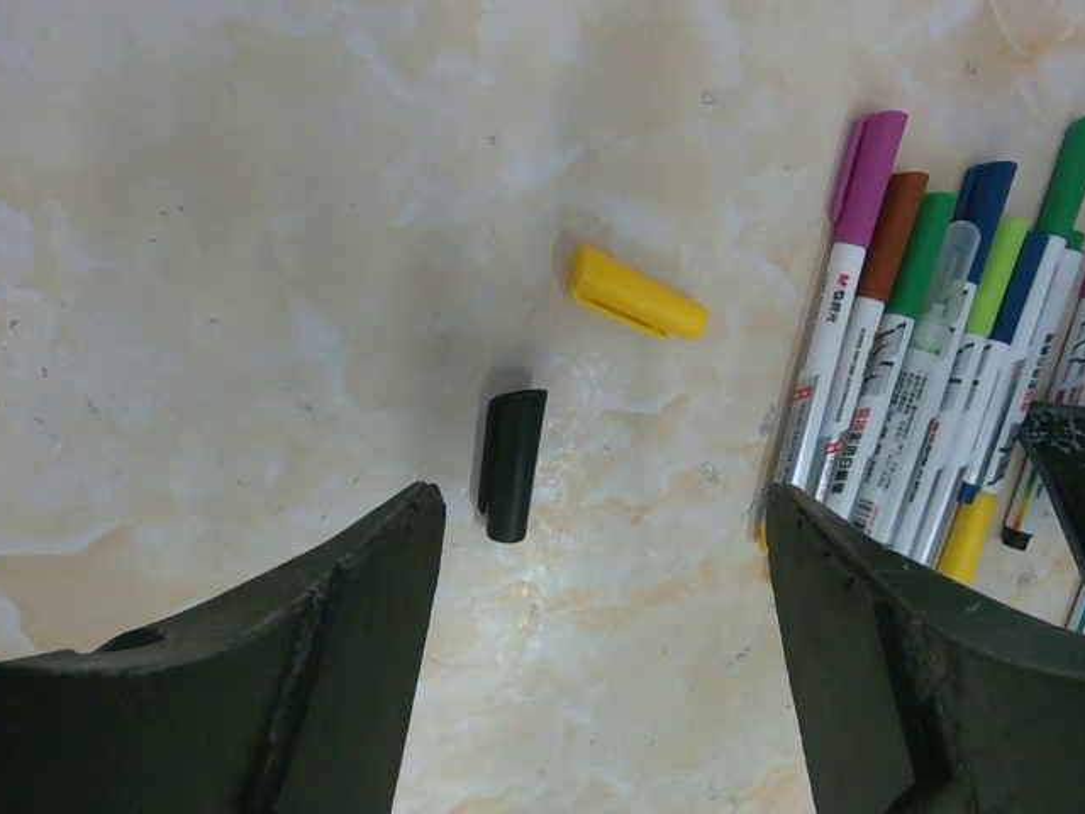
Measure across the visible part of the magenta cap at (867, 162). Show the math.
Real span ≈ 4.0 cm
Edges: (844, 242), (883, 110)
Apparent span = √((883 − 844)² + (242 − 110)²) = 138 px
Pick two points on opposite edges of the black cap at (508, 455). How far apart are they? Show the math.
Real span ≈ 4.0 cm
Edges: (496, 539), (518, 391)
Apparent span = √((518 − 496)² + (539 − 391)²) = 150 px
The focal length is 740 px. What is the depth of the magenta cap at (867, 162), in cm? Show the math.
Distance = focal length × real span / apparent span = 740 × 4.0 / 138 = 21.4 cm
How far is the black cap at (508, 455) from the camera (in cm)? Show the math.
Distance = focal length × real span / apparent span = 740 × 4.0 / 150 = 19.7 cm
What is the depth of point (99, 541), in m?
0.17
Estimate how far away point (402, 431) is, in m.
0.19
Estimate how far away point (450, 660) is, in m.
0.21
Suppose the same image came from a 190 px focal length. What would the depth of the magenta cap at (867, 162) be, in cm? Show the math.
Distance = focal length × real span / apparent span = 190 × 4.0 / 138 = 5.5 cm
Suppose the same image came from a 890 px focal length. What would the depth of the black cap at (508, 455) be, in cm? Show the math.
Distance = focal length × real span / apparent span = 890 × 4.0 / 150 = 23.7 cm
